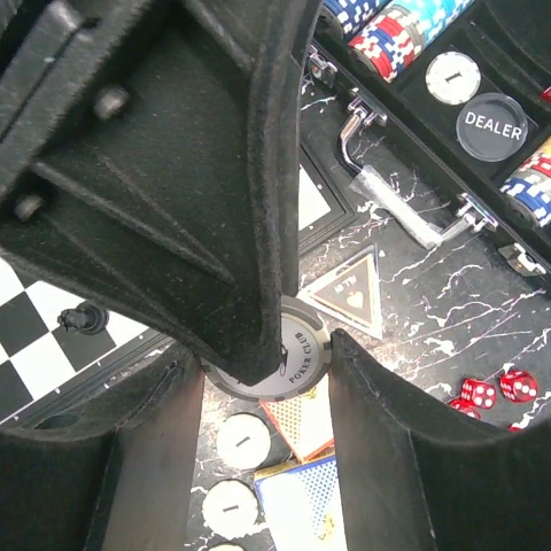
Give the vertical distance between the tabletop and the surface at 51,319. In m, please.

0.026

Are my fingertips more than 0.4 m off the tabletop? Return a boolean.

False.

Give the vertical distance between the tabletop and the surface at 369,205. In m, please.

0.000

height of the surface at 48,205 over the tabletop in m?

0.246

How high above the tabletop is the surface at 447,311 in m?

0.000

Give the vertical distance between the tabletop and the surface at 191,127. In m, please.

0.252

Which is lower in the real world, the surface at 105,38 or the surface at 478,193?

surface at 478,193

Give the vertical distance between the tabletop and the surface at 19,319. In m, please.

0.027

